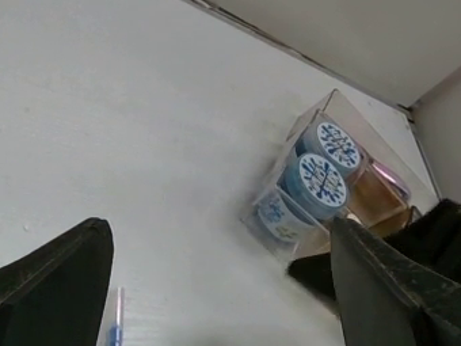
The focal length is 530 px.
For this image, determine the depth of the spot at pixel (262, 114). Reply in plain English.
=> 63.7 cm or so.
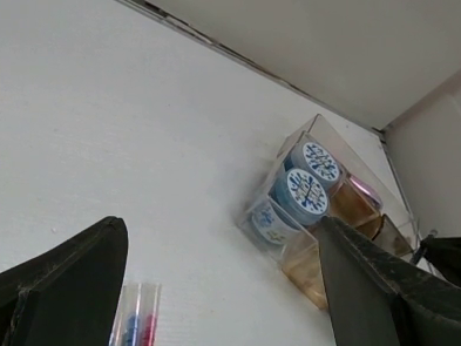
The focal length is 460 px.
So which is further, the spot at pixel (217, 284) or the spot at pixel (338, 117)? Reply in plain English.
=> The spot at pixel (338, 117) is further away.
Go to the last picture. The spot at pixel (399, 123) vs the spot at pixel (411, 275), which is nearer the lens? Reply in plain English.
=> The spot at pixel (411, 275) is closer to the camera.
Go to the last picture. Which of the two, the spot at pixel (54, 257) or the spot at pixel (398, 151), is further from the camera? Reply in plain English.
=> The spot at pixel (398, 151) is the farther one.
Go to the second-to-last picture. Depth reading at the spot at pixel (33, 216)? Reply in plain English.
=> Around 37.2 cm.
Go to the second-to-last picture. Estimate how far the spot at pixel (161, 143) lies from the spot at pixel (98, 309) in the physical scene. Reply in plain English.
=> Roughly 36.7 cm in a straight line.
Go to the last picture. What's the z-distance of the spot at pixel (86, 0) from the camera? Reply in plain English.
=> 55.4 cm or so.
